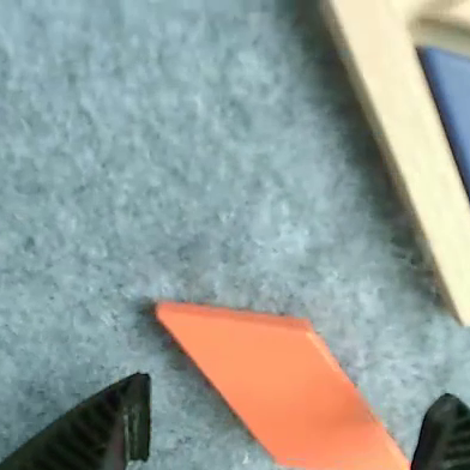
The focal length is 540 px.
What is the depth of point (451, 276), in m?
0.11
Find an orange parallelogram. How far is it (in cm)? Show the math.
Position in the image: (279, 384)
Opposite edges: (244, 424), (331, 353)
Apparent span = √((331 - 244)² + (424 - 353)²) = 112 px
Physical span ≈ 2.5 cm
Depth = focal length × physical span / apparent span = 540 × 2.5 / 112 = 12.1 cm
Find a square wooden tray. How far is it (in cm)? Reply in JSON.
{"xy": [399, 157], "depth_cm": 10.3}
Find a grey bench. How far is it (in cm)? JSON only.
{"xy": [29, 179], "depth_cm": 11.0}
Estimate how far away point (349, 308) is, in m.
0.12
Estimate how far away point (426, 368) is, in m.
0.13
